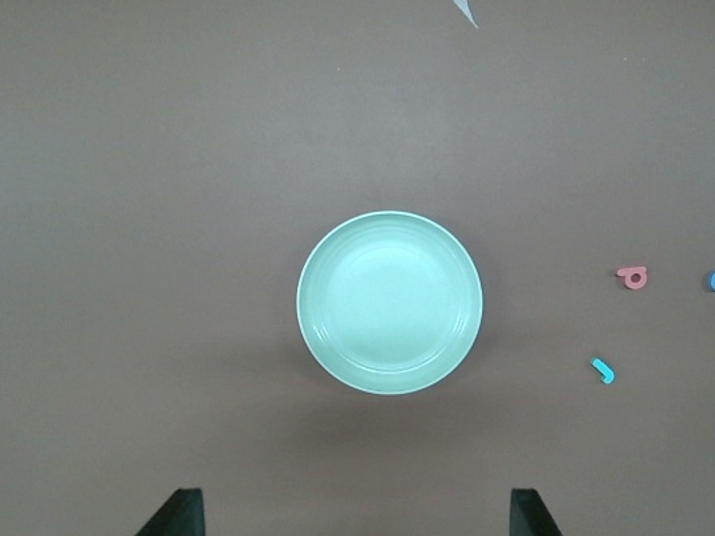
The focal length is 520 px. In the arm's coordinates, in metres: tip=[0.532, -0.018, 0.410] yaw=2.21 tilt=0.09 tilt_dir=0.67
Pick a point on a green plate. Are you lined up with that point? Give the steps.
Green plate: at (388, 287)
Where the gripper would land: (380, 292)
Gap right in the picture ≈ 0.009 m
Gap up in the picture ≈ 0.006 m
Picture right, in the arm's axes = (cos(yaw), sin(yaw)) = (cos(2.21), sin(2.21)) = (-0.597, 0.803)
Picture up, in the arm's axes = (-sin(yaw), cos(yaw)) = (-0.803, -0.597)
Move = gap right × picture right + gap up × picture up = 0.009 × (-0.597, 0.803) + 0.006 × (-0.803, -0.597) = (-0.010, 0.004) m
Goal = tip + move = (0.532, -0.018) + (-0.010, 0.004) = (0.522, -0.014) m
Length of the move = √((-0.010)² + 0.004²) = 0.011 m
Lined up (within 0.02 m)? 0.011 < 0.02, so yes
